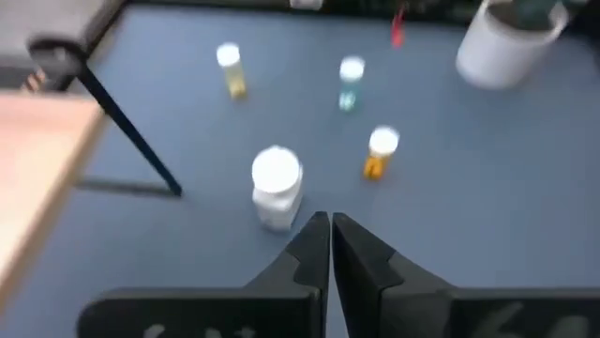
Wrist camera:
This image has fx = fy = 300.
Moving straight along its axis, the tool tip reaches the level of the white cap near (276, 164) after 5.6 in.
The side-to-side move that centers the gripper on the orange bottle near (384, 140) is 2.7 in right.
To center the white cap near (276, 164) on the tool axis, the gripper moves 1.3 in left and 1.0 in down.
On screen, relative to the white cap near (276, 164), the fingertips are lower.
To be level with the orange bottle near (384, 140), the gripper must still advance 7.4 in.
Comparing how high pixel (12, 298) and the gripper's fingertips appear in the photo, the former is lower.
